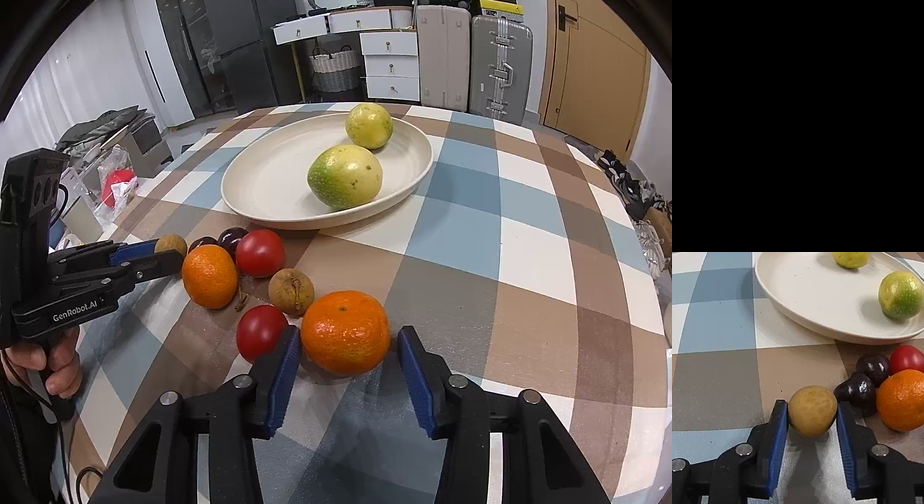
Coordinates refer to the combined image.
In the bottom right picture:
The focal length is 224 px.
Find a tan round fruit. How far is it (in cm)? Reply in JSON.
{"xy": [812, 411], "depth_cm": 11.7}
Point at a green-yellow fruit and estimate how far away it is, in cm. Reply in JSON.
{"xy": [901, 295], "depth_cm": 24.2}
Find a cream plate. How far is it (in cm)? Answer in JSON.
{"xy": [804, 293], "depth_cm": 28.5}
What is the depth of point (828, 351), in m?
0.234
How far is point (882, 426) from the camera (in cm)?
18.5
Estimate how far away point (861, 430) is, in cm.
9.4
